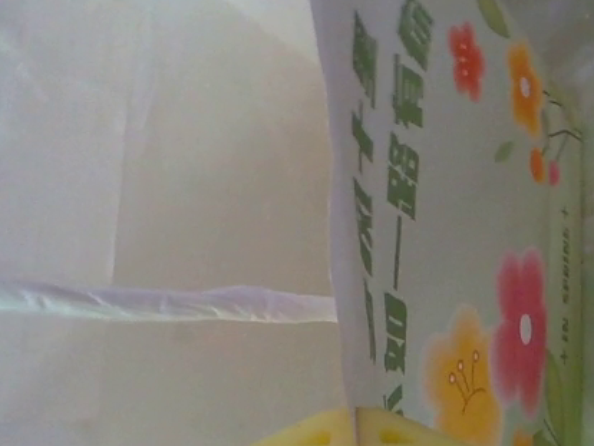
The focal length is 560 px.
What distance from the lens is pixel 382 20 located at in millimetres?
125

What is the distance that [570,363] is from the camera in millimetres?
260

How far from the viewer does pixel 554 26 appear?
1.129 feet

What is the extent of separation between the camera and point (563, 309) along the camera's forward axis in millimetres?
251

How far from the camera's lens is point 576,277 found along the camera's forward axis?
10.94 inches

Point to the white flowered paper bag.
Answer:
(456, 159)
